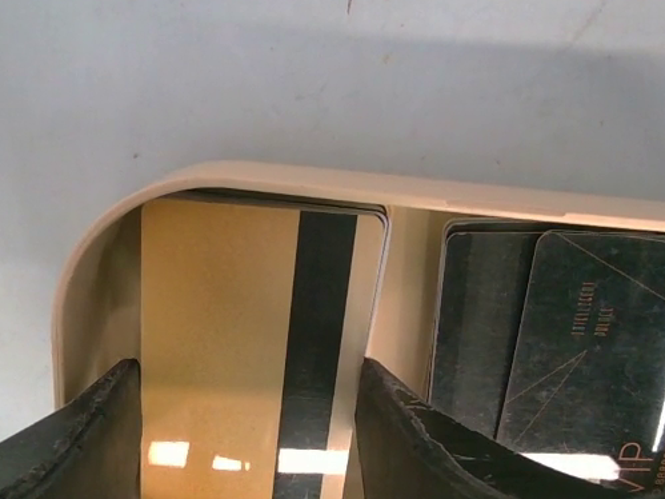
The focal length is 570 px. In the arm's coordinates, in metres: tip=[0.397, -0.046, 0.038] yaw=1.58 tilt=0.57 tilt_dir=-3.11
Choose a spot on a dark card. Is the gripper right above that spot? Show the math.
Dark card: at (632, 292)
Where the gripper would land: (250, 370)
Gap right in the picture: about 0.097 m
Gap up in the picture: about 0.019 m
Picture right, in the arm's axes = (cos(yaw), sin(yaw)) = (cos(1.58), sin(1.58)) = (-0.009, 1.000)
Picture up, in the arm's axes = (-sin(yaw), cos(yaw)) = (-1.000, -0.009)
Move = gap right * picture right + gap up * picture up = 0.097 * (-0.009, 1.000) + 0.019 * (-1.000, -0.009) = (-0.020, 0.097) m
Goal = tip + move = (0.397, -0.046) + (-0.020, 0.097) = (0.377, 0.051) m
Distance to move = sqrt((-0.020)^2 + 0.097^2) = 0.099 m
Lined up (within 0.02 m)? 0.099 >= 0.02, so no
